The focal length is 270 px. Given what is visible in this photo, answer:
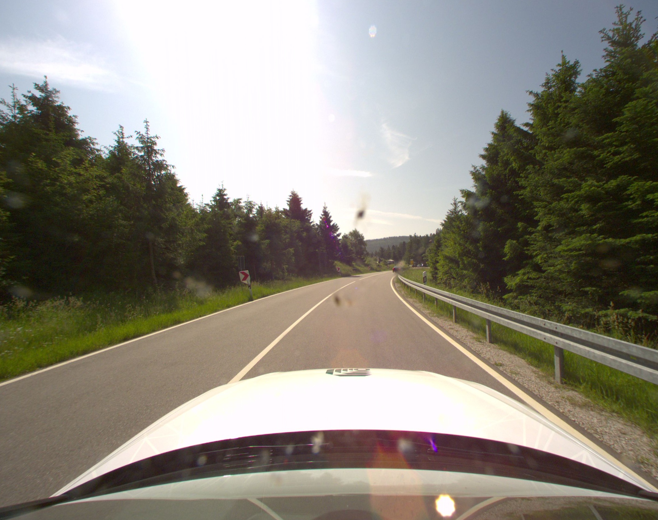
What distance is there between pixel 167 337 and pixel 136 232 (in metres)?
10.8

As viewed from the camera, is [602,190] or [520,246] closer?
[602,190]

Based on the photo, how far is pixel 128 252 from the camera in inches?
580

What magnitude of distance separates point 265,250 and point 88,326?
22396mm

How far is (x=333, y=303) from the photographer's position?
1120cm

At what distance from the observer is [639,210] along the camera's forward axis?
6881 millimetres

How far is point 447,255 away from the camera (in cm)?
2466

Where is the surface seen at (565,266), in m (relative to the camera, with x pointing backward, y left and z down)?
(-8.41, -7.81, 0.21)

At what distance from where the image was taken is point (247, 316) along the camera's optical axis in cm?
887

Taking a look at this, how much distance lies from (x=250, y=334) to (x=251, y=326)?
3.01 ft

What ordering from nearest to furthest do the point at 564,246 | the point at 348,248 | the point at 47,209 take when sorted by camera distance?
the point at 564,246, the point at 47,209, the point at 348,248

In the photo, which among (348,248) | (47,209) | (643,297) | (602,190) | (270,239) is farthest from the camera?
(348,248)

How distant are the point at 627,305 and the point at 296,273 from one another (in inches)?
1262

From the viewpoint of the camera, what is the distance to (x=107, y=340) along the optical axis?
633 centimetres

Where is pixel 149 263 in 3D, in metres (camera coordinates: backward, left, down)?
(-15.61, 9.94, 0.18)

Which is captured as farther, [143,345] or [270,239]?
[270,239]

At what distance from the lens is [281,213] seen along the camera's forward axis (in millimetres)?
48594

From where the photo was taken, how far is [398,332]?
6120 mm

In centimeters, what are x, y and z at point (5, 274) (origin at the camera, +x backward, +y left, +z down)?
(-935, 1044, 46)

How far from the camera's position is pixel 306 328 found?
6.78m

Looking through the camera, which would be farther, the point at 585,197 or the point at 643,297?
the point at 585,197

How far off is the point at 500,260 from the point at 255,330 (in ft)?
57.5

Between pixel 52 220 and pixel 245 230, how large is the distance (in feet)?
50.6
